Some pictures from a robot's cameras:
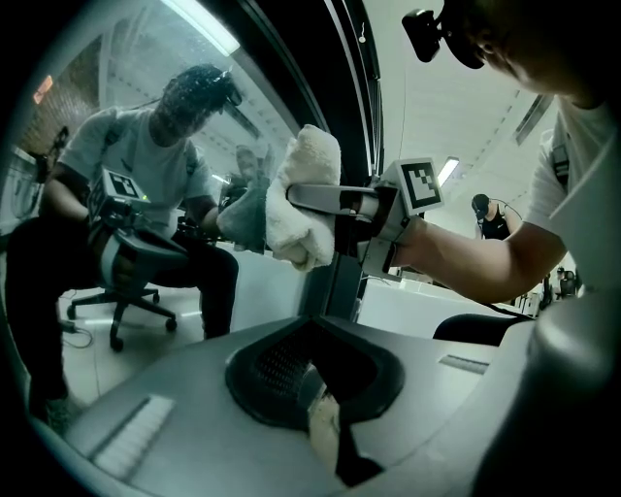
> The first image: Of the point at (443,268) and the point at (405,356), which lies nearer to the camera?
The point at (405,356) is in front.
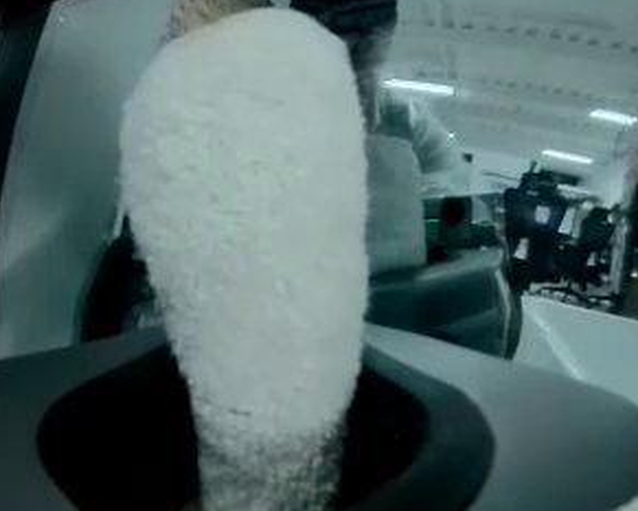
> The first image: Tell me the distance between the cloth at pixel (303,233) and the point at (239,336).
Looks like 12.3 centimetres.
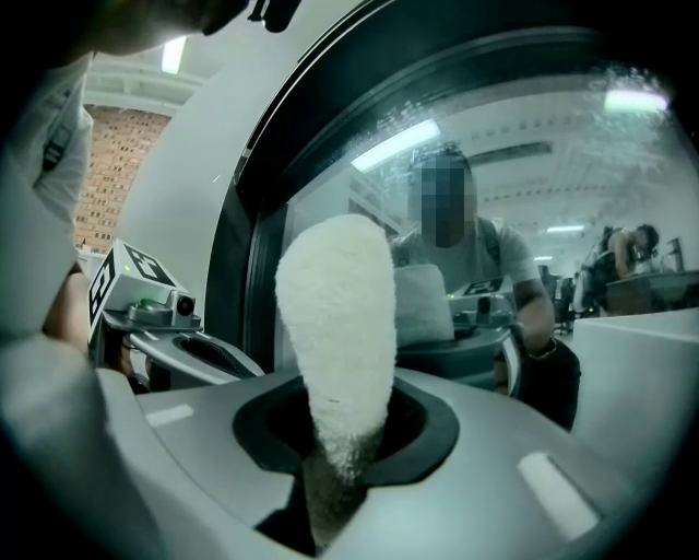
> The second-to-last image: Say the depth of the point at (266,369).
Maybe 7.5 centimetres.
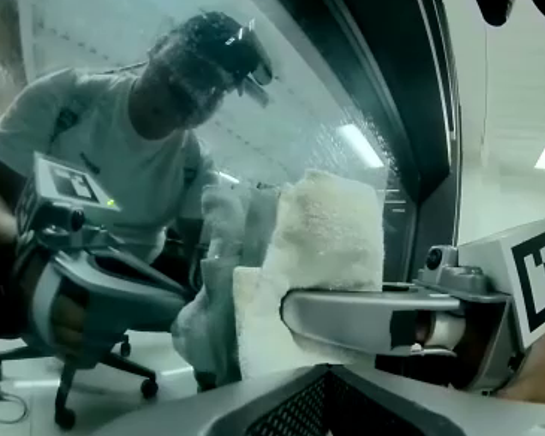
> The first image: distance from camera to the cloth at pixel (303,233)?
16.8 centimetres from the camera.
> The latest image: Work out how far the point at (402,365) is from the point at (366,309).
6.5 centimetres or so.
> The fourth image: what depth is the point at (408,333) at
About 9.1 centimetres.
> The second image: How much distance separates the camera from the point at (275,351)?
Approximately 7.4 centimetres.
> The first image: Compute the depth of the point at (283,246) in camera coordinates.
Around 17.1 centimetres.
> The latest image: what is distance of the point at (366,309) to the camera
I'd estimate 10.1 centimetres.
